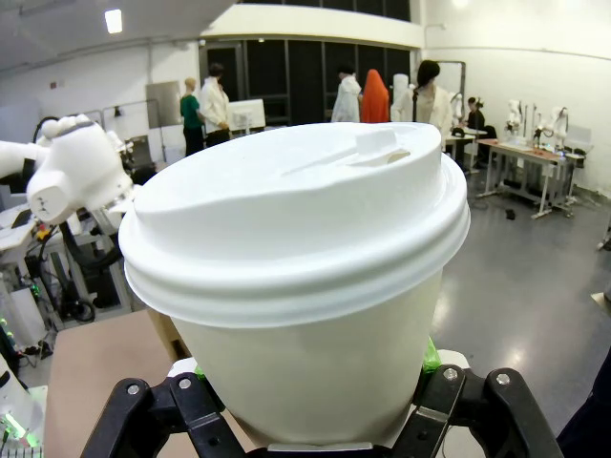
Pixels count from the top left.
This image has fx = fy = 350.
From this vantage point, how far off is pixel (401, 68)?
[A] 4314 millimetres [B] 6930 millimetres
B
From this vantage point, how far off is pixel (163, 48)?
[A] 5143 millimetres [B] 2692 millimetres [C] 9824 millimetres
A
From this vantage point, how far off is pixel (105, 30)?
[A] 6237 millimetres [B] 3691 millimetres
B
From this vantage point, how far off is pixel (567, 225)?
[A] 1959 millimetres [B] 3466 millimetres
B
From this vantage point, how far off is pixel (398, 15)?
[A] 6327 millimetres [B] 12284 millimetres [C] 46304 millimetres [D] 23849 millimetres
A
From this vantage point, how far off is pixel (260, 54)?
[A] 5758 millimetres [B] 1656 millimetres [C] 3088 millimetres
A
